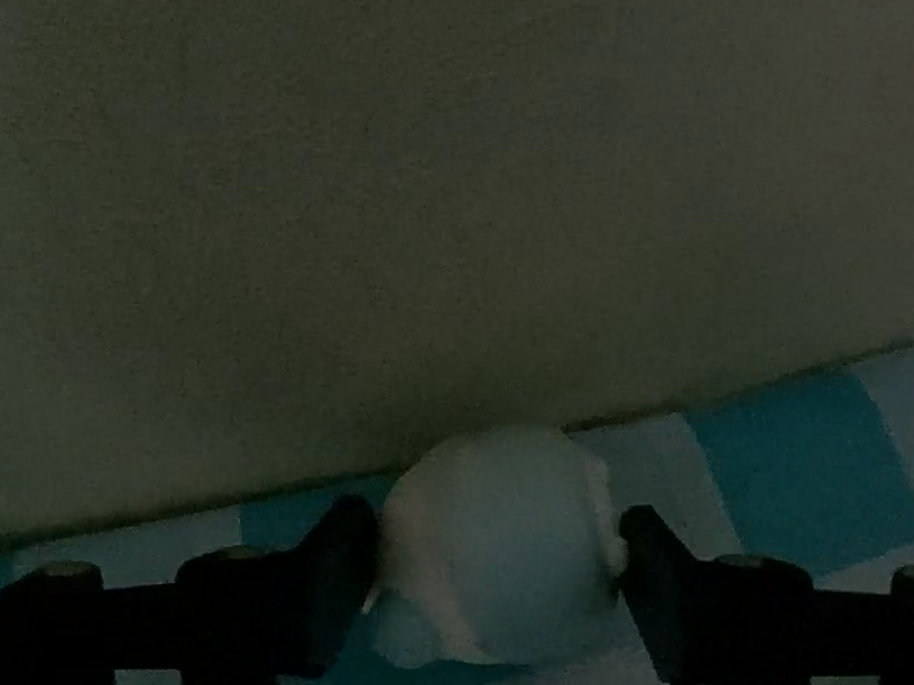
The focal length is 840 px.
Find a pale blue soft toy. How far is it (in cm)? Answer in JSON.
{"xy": [505, 552], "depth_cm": 13.7}
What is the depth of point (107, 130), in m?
0.090
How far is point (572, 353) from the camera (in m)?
0.171
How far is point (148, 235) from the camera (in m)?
0.107
